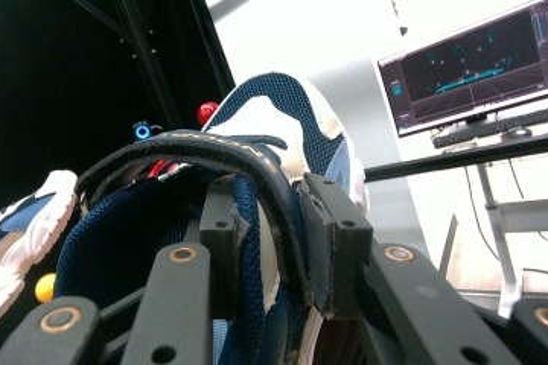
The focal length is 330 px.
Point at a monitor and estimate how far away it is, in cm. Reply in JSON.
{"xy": [489, 69], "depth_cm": 129.4}
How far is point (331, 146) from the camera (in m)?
0.16
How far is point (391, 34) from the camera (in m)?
1.41
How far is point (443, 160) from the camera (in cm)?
91.3
